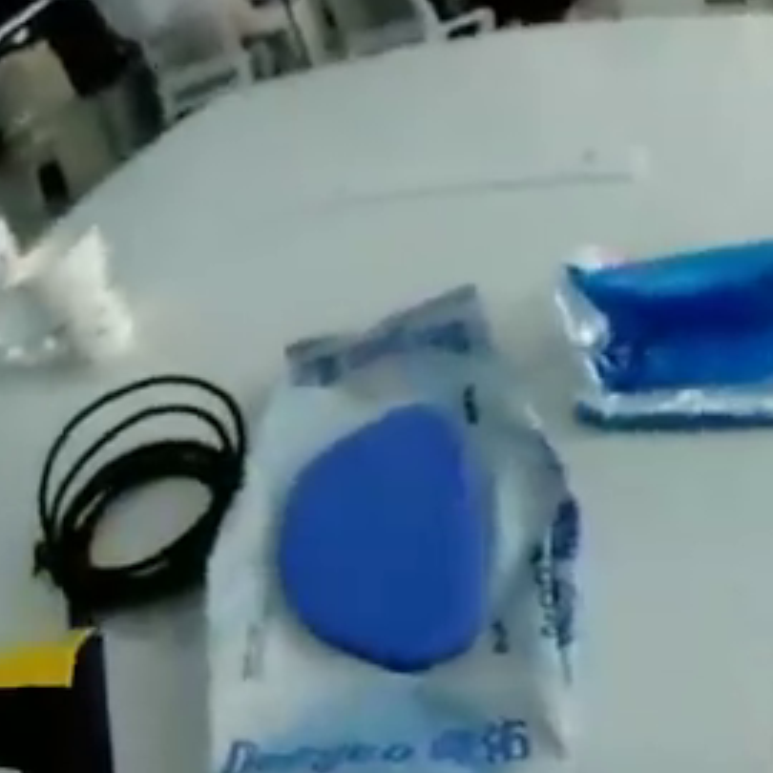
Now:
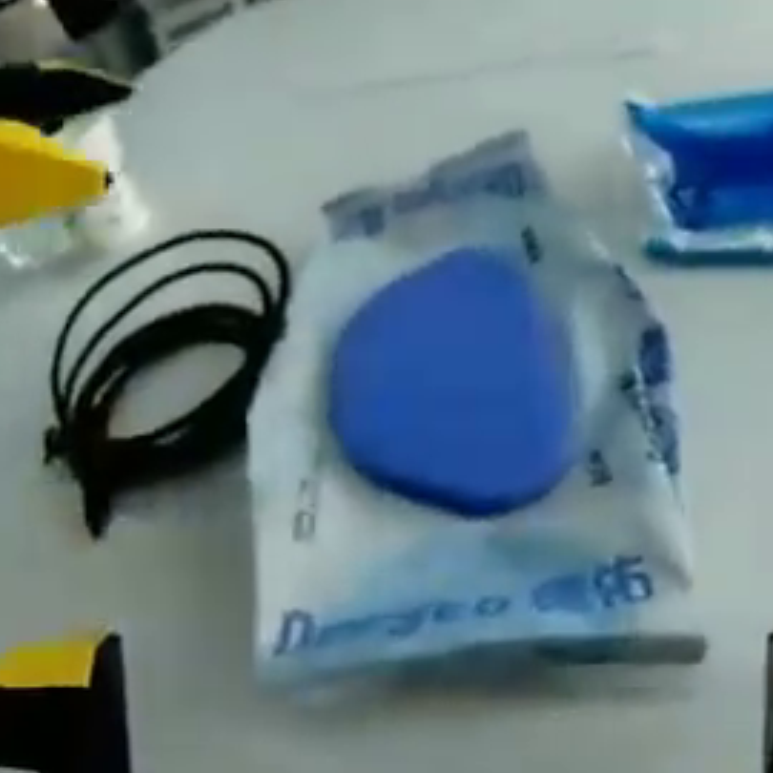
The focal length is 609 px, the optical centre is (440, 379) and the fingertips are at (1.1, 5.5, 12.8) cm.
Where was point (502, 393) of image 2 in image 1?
[424, 559]
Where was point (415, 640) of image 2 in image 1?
out of view
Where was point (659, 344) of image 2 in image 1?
[571, 518]
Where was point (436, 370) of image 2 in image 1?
[371, 533]
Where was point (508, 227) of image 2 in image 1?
[451, 384]
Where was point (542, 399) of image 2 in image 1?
[459, 566]
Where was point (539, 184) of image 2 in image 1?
[484, 340]
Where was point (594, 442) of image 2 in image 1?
[499, 612]
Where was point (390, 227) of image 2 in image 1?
[344, 377]
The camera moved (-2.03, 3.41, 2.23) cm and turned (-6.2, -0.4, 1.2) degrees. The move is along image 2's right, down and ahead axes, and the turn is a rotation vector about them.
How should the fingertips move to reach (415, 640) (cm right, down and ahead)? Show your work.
Match in image 1: out of view, so can't triangulate
Depth ≈ 12.0 cm
Right of the camera ≈ -0.5 cm
Down from the camera ≈ 5.5 cm
Offset = (right, down, depth) − fingertips = (-0.5, 5.5, 12.0) − (1.1, 5.5, 12.8) = (-1.6, 0.0, -0.8) cm
Between the fingers? yes
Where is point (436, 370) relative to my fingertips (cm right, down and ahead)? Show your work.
Match in image 1: (371, 533)
Lens distortion: small
Corrected for the turn = (371, 533) rotated by (6.2, 0.4, -1.2) degrees = (379, 466)
Parallax in y = 466 − 370 = 96 px
Pixels from centre = 466 − 379 = 87 px
Depth = (focal length × move down − pixels from centre × move ahead) / parallax = (609 × 3.41 − 87 × 2.23) / 96 = (2076.69 − 194.01) / 96 = 1882.68 / 96 = 19.6 cm
Right of the camera = (x − centre x) × depth / focal length = (436 − 440) × 19.6 / 609 = -0.1 cm
Down from the camera = (y − centre y) × depth / focal length = (370 − 379) × 19.6 / 609 = -0.3 cm
Offset = (right, down, depth) − fingertips = (-0.1, -0.3, 19.6) − (1.1, 5.5, 12.8) = (-1.2, -5.8, 6.8) cm
Between the fingers? no
